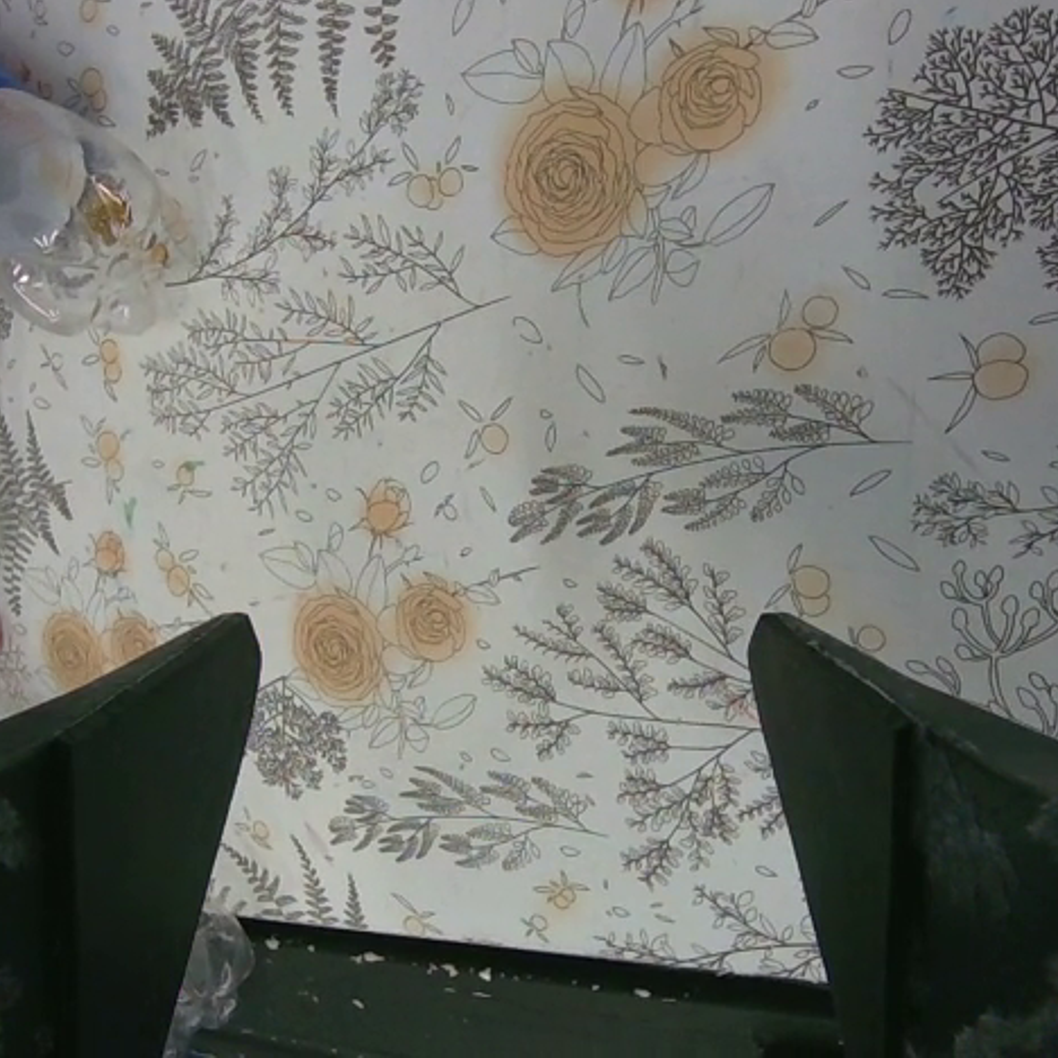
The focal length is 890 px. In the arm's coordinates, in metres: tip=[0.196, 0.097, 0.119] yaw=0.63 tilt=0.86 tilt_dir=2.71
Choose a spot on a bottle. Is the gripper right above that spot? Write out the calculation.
Bottle: at (50, 209)
Spot straight below the gripper: (696, 543)
Gap right in the picture ≈ -0.181 m
Gap up in the picture ≈ 0.098 m
Picture right, in the arm's axes = (cos(yaw), sin(yaw)) = (cos(0.63), sin(0.63)) = (0.808, 0.589)
Picture up, in the arm's axes = (-sin(yaw), cos(yaw)) = (-0.589, 0.808)
Move = gap right × picture right + gap up × picture up = -0.181 × (0.808, 0.589) + 0.098 × (-0.589, 0.808) = (-0.204, -0.027) m
New position = tip + move = (0.196, 0.097) + (-0.204, -0.027) = (-0.008, 0.070) m
Length of the move = √((-0.204)² + (-0.027)²) = 0.206 m
Lined up (within 0.02 m)? 0.206 ≥ 0.02, so no
